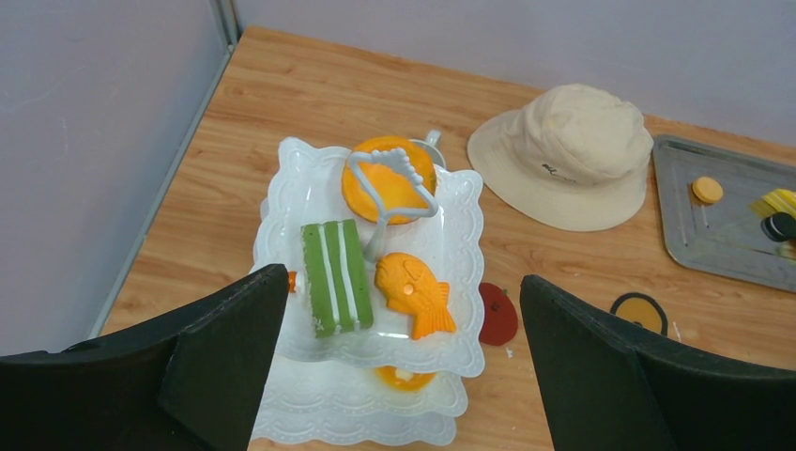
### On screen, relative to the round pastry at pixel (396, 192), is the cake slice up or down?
down

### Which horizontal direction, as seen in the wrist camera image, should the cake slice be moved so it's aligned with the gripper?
right

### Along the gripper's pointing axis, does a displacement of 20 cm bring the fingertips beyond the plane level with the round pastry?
yes

